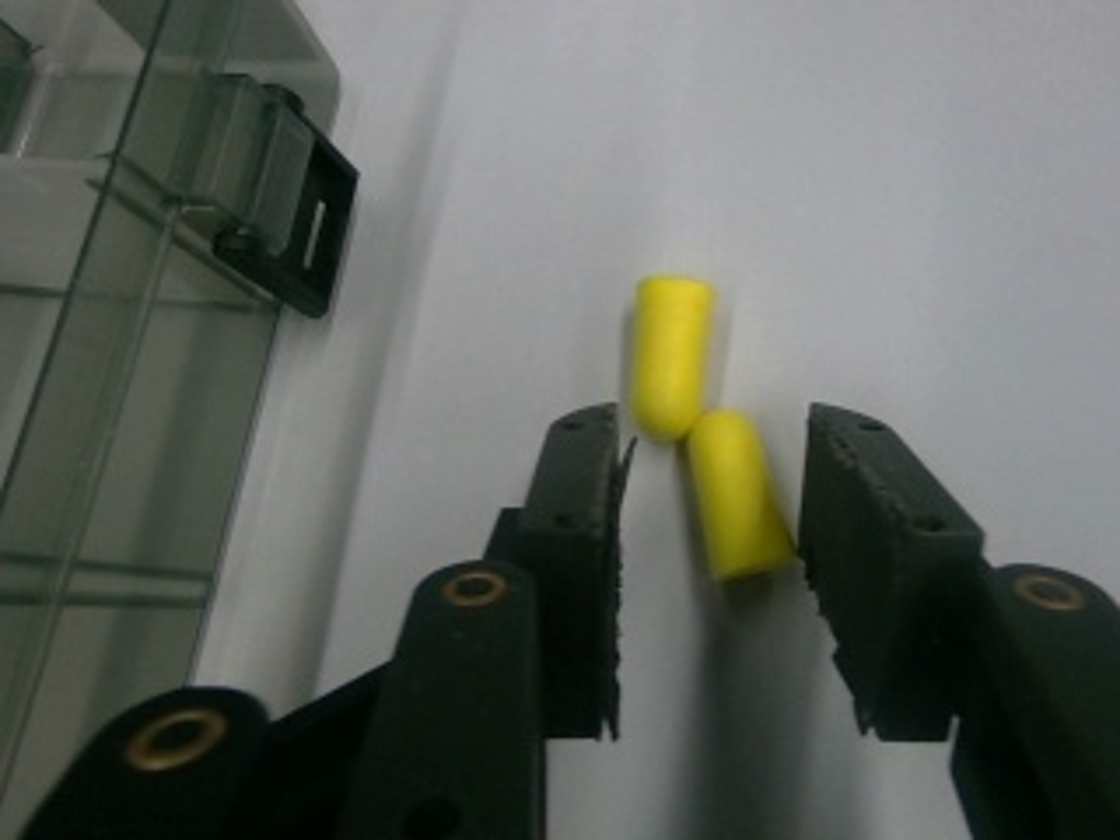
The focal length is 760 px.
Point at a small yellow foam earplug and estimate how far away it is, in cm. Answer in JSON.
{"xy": [747, 540], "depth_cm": 9.5}
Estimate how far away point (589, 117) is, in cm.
13.6
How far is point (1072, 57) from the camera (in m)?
0.13
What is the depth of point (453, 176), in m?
0.14
